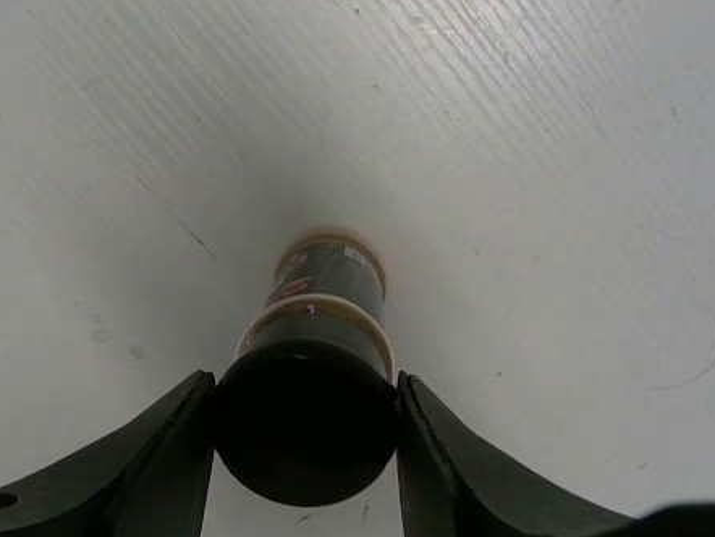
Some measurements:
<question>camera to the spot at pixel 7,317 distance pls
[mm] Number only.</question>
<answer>235</answer>
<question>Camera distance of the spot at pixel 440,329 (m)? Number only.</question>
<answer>0.239</answer>
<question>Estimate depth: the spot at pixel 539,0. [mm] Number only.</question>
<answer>205</answer>
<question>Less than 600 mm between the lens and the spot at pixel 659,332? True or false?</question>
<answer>True</answer>
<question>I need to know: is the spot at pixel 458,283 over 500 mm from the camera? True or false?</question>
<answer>False</answer>
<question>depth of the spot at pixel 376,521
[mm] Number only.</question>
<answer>267</answer>
